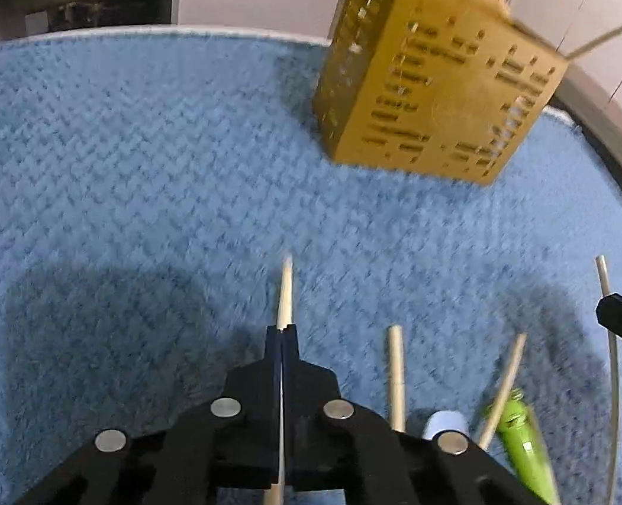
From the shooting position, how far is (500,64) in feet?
0.61

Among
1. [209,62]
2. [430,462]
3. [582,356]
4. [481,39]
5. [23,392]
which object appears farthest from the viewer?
[209,62]

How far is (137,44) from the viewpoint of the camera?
0.913 ft

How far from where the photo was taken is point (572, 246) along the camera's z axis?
11.08 inches

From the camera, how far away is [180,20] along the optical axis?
0.85m

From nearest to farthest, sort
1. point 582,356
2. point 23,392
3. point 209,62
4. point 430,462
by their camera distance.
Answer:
point 430,462 → point 23,392 → point 582,356 → point 209,62

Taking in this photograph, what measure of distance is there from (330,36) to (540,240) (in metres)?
1.17

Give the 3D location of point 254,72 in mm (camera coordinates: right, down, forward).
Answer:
(-46, -156, 287)

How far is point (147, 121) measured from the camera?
22.0cm

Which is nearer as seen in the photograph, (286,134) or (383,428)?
(383,428)

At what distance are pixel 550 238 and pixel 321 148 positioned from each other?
0.708 ft

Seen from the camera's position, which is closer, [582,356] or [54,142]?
[54,142]

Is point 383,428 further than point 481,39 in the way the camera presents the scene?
No

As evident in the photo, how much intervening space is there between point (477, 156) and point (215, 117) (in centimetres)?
19.8

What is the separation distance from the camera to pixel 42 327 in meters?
0.13

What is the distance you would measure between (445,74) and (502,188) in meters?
0.14

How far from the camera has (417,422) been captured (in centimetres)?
15.7

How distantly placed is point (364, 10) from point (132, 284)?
20.1cm

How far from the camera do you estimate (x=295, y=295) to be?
7.01 inches

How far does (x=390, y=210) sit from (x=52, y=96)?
0.27 meters

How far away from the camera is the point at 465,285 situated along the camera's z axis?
21.3cm

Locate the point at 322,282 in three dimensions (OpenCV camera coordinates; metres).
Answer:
(0.006, 0.015, 0.187)

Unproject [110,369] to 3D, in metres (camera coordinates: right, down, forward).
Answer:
(-0.084, 0.050, 0.132)
